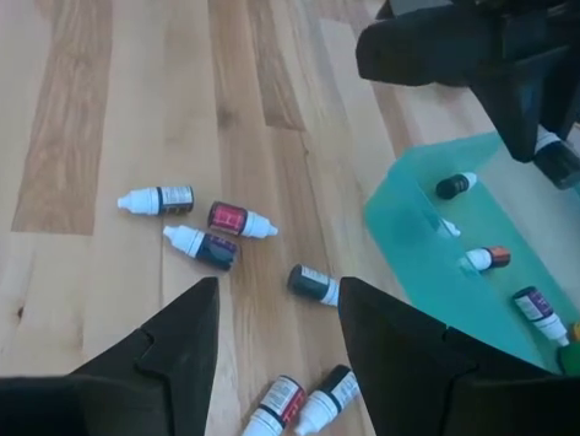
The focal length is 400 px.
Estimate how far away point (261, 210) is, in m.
0.300
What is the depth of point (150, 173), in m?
0.286
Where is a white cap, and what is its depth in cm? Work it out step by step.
Position in the image: (258, 229)
Endpoints: (245, 222), (277, 233)
Span in pixels = sqrt((277 - 245)^2 + (233 - 222)^2) = 34 px
True span ≈ 2.5 cm
Distance = focal length * true span / span in pixels = 400 * 2.5 / 34 = 29.4 cm
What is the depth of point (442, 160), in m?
0.328
